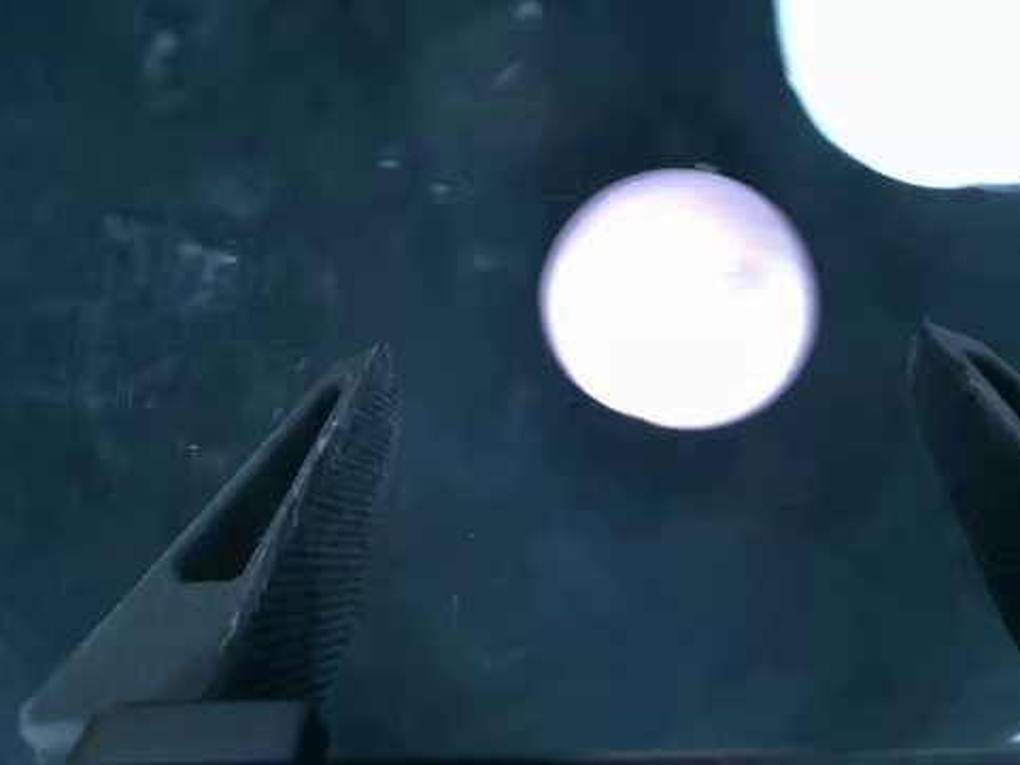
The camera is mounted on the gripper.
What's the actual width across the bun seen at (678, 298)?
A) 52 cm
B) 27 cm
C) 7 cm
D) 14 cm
C
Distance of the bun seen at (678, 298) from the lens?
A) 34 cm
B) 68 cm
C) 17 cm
C
